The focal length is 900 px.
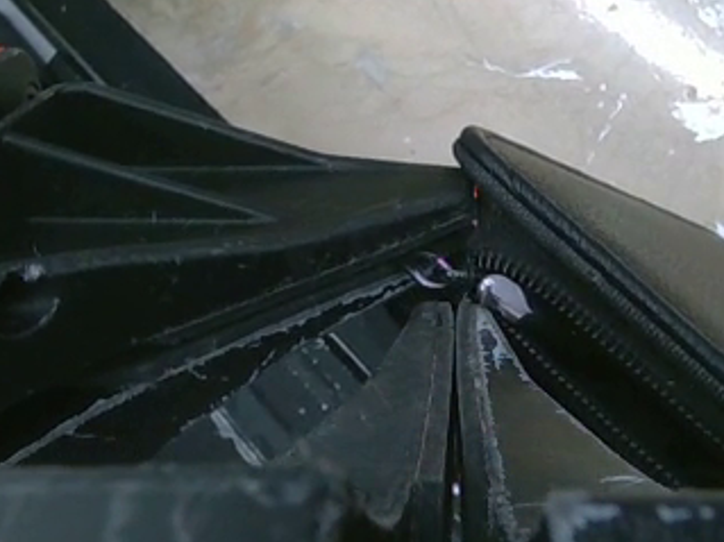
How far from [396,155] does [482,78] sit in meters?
0.05

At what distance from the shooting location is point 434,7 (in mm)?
412

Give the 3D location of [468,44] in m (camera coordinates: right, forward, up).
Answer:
(0.049, 0.400, 0.104)

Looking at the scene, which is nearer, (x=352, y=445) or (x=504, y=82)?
(x=352, y=445)

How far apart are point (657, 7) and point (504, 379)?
0.30m

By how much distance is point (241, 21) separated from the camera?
1.536 ft

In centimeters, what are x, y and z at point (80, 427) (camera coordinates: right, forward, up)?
(-3.9, 13.2, -2.2)

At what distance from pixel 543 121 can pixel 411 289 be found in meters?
0.24

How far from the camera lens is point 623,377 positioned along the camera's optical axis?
16.2 cm

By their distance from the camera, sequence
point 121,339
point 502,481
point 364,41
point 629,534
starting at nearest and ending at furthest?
1. point 629,534
2. point 502,481
3. point 121,339
4. point 364,41

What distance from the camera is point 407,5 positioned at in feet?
1.37

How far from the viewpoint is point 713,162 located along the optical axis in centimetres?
34.0

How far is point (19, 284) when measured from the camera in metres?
0.12

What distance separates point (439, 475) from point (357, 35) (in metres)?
0.37

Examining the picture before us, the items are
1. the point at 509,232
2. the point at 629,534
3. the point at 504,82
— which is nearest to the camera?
the point at 629,534

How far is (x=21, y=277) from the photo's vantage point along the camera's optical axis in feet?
0.39

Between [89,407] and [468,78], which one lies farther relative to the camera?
[468,78]

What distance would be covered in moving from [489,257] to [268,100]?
307mm

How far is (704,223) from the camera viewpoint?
33.9 centimetres

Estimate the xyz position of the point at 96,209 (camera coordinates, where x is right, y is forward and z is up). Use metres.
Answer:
(-0.044, 0.155, 0.010)

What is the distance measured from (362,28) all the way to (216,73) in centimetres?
8.7

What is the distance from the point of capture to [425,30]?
41.2 centimetres

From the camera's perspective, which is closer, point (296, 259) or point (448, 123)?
point (296, 259)
